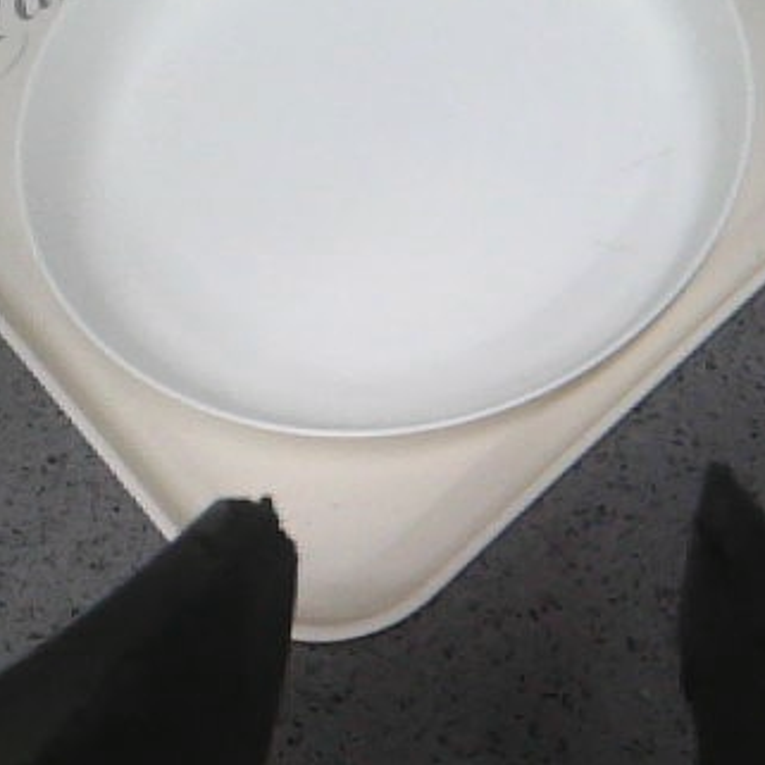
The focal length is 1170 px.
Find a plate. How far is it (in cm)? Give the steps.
Pixel: (387, 120)
Edges: (22, 203), (747, 58)
Apparent size = sqrt((747 - 22)^2 + (203 - 58)^2) = 739 px
Physical size ≈ 18.2 cm
Depth = focal length * physical size / apparent size = 1170 * 18.2 / 739 = 28.8 cm
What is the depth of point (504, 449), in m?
0.268
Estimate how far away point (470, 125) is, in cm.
30.8
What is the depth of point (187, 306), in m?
0.290
